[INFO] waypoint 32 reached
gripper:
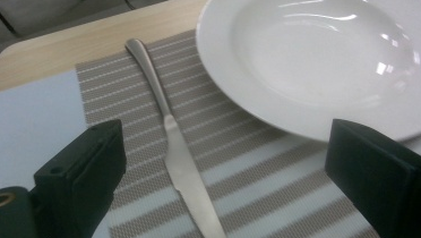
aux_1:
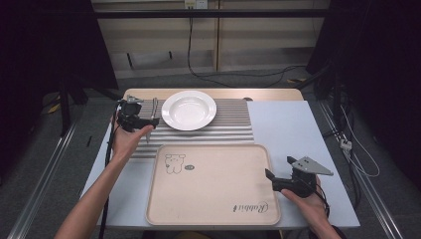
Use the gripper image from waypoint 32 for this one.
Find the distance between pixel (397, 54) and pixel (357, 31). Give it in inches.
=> 1.7
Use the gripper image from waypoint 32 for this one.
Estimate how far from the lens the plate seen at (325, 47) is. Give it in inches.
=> 9.3
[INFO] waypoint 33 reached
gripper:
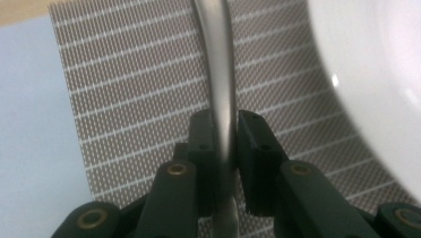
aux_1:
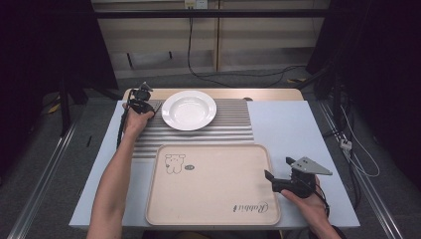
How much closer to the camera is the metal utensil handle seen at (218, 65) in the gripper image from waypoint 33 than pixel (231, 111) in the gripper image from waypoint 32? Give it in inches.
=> 4.1
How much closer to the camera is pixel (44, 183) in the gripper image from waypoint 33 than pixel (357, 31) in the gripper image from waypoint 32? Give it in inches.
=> 5.1
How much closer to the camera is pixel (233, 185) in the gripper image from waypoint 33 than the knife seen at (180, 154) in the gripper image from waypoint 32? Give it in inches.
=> 3.9
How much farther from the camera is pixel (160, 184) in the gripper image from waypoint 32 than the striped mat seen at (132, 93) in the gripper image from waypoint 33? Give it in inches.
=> 2.3
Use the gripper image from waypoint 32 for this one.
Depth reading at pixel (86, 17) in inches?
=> 40.1
